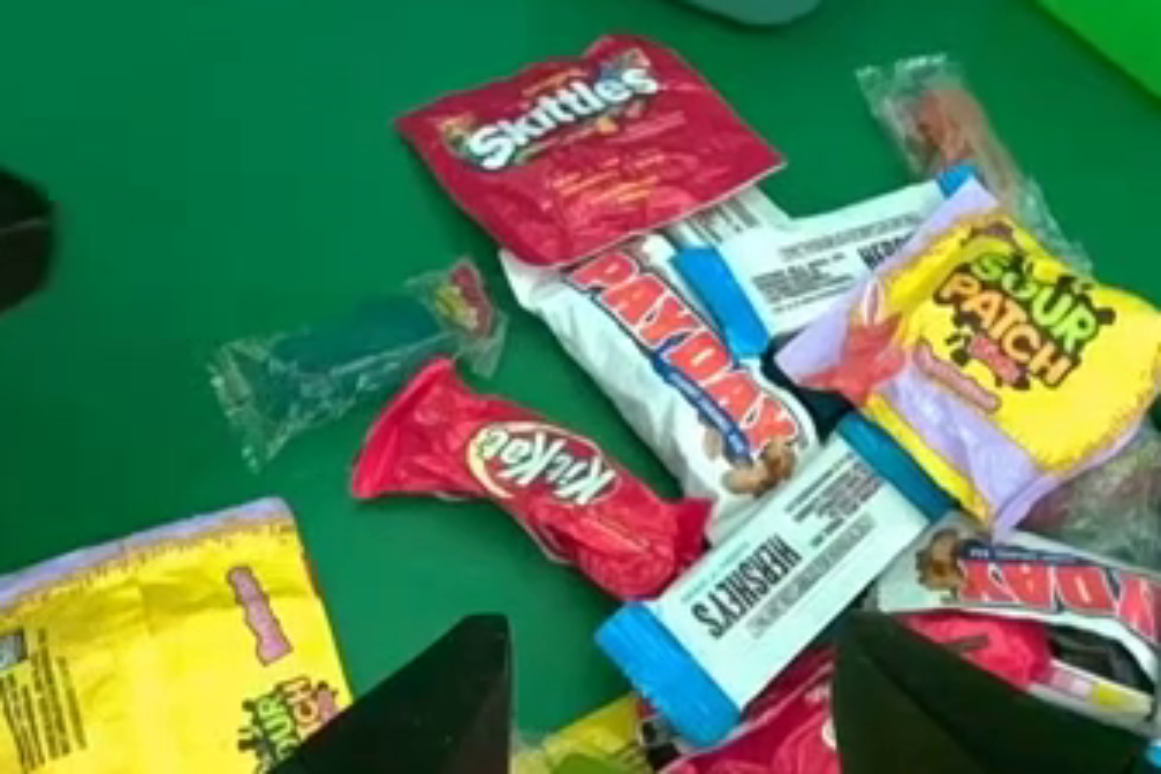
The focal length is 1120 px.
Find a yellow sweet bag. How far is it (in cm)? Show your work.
Pixel: (1007, 361)
Edges: (881, 267), (1121, 449)
Apparent size = √((1121 − 881)² + (449 − 267)²) = 301 px
Actual size ≈ 7.2 cm
Depth = focal length × actual size ÷ apparent size = 1120 × 7.2 ÷ 301 = 26.8 cm
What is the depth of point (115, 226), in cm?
29.4
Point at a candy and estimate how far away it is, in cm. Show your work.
Pixel: (461, 444)
Edges: (376, 419), (699, 542)
Apparent size = √((699 − 376)² + (542 − 419)²) = 346 px
Actual size ≈ 8.0 cm
Depth = focal length × actual size ÷ apparent size = 1120 × 8.0 ÷ 346 = 25.9 cm
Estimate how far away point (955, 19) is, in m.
0.347
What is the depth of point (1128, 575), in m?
0.254
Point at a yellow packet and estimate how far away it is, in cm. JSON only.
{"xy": [146, 668], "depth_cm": 24.2}
